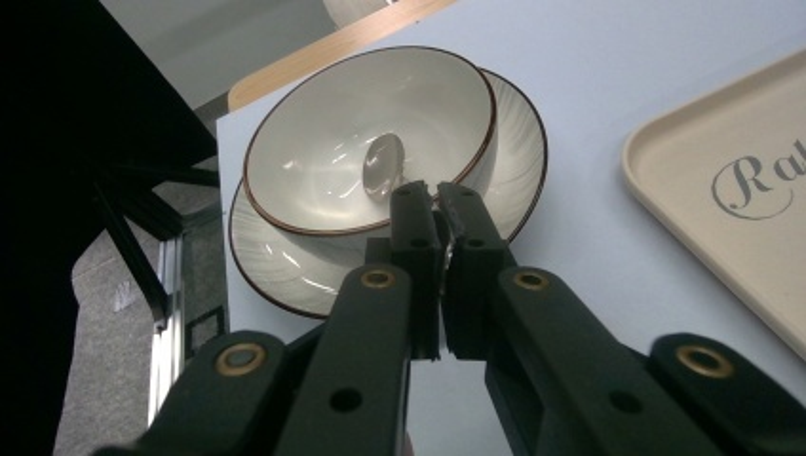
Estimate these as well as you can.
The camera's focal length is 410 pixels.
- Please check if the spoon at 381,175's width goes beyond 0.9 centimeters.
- Yes
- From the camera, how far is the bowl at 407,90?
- Roughly 21.0 centimeters
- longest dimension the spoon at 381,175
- Roughly 3.5 centimeters
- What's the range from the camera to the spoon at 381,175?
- Roughly 20.9 centimeters
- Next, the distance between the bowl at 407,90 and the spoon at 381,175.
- Roughly 4.6 centimeters
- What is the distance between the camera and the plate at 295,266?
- Roughly 21.3 centimeters
